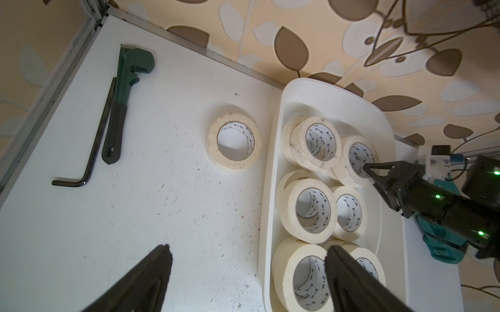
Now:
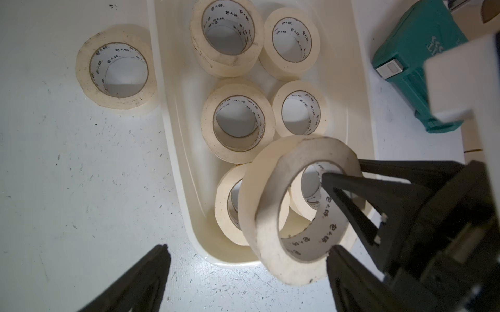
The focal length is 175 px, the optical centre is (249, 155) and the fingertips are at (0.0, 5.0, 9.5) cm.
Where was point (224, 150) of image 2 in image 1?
[300, 228]
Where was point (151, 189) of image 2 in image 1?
[220, 237]
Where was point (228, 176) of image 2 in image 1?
[299, 251]
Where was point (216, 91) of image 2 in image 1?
[302, 181]
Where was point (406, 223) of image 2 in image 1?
out of view
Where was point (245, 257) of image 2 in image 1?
out of view
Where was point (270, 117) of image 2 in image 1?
[334, 211]
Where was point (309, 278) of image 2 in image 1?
out of view
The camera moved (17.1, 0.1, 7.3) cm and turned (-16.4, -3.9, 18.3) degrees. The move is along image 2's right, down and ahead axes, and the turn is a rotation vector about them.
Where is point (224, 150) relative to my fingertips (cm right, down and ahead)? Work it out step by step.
Same point in image 1: (300, 228)
Lens distortion: small
With the camera's turn undone = (300, 228) rotated by (16.4, 3.9, -18.3) degrees = (322, 156)
Shift in x = 322 - 224 = 98 px
Pixels from centre = 322 - 249 = 73 px
Depth = (focal length × move right - pixels from centre × move ahead) / shift = (175 × 17.1 - 73 × 7.3) / 98 = (2992.5 - 532.9) / 98 = 2459.6 / 98 = 25.1 cm
Right of the camera = (x - centre x) × depth / focal length = (224 - 249) × 25.1 / 175 = -3.6 cm
Down from the camera = (y - centre y) × depth / focal length = (150 - 155) × 25.1 / 175 = -0.7 cm
Offset = (right, down, depth) - fingertips = (-3.6, -0.7, 25.1) - (0.0, 5.0, 9.5) = (-3.6, -5.7, 15.6) cm
If I closed now, would that point be between the fingertips? no
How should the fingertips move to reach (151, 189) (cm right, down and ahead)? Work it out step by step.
Same point in image 1: (220, 237)
Lens distortion: small
With the camera's turn undone = (220, 237) rotated by (16.4, 3.9, -18.3) degrees = (251, 185)
Shift in x = 251 - 151 = 100 px
Pixels from centre = 251 - 249 = 2 px
Depth = (focal length × move right - pixels from centre × move ahead) / shift = (175 × 17.1 - 2 × 7.3) / 100 = (2992.5 - 14.6) / 100 = 2977.9 / 100 = 29.8 cm
Right of the camera ≈ -16.7 cm
Down from the camera ≈ 5.4 cm
Offset = (right, down, depth) - fingertips = (-16.7, 5.4, 29.8) - (0.0, 5.0, 9.5) = (-16.7, 0.4, 20.3) cm
If I closed now, would that point be between the fingertips? no
